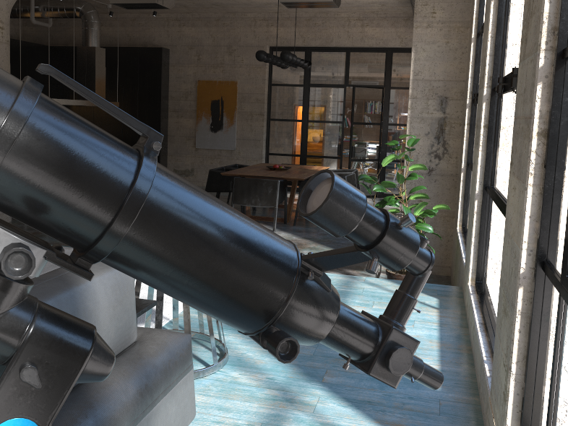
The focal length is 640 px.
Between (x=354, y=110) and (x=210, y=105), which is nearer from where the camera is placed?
(x=354, y=110)

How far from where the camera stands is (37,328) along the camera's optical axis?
501mm

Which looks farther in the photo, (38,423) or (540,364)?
(540,364)

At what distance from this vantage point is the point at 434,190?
7001mm

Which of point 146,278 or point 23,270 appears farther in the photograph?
point 146,278

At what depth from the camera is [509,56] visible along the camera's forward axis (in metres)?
3.37

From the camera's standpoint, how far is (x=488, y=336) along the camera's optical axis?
3.19 meters

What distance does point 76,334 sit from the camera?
1.71ft

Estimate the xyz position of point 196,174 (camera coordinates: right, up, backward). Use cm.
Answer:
(-198, 87, -1432)

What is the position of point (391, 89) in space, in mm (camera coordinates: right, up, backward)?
(2222, 2573, -13331)

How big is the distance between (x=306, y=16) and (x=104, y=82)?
14.5 feet

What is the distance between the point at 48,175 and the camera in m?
0.46

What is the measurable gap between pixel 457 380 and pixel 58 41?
546 inches

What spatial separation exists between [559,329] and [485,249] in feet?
7.41

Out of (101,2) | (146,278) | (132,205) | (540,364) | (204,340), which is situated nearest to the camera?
(132,205)

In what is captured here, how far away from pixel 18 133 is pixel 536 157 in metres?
1.79

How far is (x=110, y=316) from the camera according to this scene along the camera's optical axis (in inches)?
82.8

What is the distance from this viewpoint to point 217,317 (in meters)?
0.58

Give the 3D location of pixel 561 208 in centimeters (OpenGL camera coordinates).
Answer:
(76, 1, -180)

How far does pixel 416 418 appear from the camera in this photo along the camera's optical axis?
2712 millimetres

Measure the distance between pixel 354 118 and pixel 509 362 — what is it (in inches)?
444

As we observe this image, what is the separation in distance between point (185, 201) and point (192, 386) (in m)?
2.14

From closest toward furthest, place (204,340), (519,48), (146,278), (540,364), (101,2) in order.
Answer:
(146,278), (540,364), (519,48), (204,340), (101,2)
